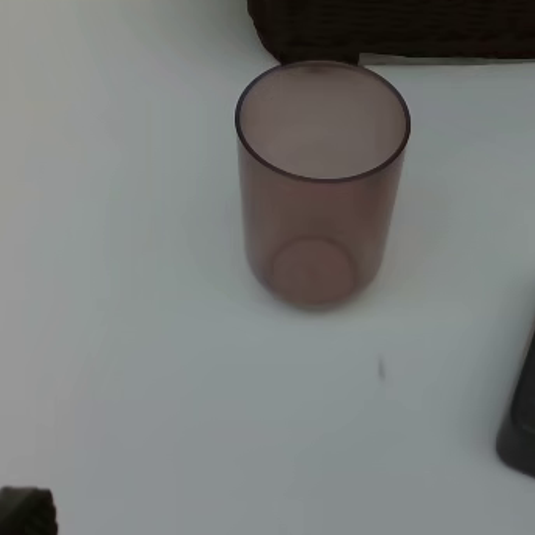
> Suppose you drive the end effector forward by 10 centimeters. Would you still come up short of the cup?
yes
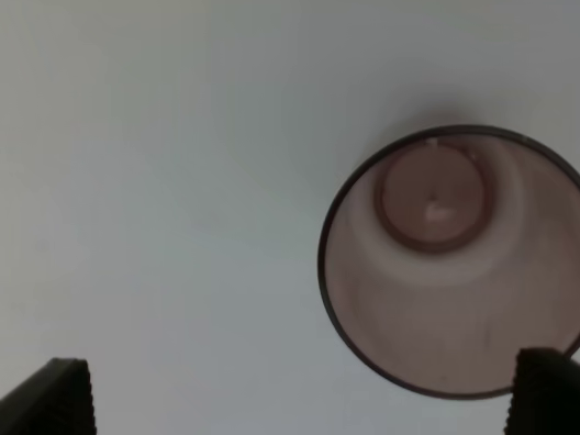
> Suppose you drive the end effector forward by 6.7 centimeters. Would you still come up short of the cup at pixel <463, 261>?
yes
